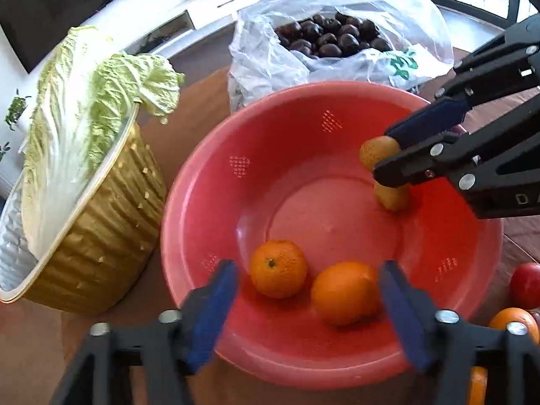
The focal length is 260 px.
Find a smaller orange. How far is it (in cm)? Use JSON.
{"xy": [278, 269], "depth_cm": 14.4}
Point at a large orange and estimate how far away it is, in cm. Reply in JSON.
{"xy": [345, 292], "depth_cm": 12.7}
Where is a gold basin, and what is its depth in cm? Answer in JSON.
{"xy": [105, 231], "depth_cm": 14.1}
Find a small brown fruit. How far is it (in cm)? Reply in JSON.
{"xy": [375, 151], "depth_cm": 14.8}
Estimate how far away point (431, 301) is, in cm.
7.7
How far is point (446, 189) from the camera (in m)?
0.147
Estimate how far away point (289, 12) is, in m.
0.249
